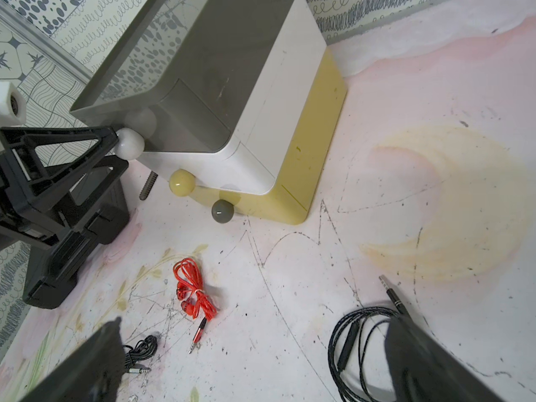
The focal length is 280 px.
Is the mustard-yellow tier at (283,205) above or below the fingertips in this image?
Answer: above
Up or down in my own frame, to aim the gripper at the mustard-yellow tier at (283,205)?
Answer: down
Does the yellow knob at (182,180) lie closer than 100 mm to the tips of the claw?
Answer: no
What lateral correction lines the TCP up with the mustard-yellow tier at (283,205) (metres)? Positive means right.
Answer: 0.030
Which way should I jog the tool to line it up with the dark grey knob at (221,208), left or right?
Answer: left
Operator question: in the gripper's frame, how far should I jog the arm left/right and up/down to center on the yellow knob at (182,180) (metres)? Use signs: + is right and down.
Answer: [-0.080, 0.059]
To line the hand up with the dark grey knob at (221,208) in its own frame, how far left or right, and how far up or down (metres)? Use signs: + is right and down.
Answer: [-0.042, 0.108]
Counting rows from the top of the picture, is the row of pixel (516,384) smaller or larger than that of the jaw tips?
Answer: larger
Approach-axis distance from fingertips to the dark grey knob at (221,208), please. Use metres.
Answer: 0.235
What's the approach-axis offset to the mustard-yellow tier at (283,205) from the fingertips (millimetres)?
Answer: 192
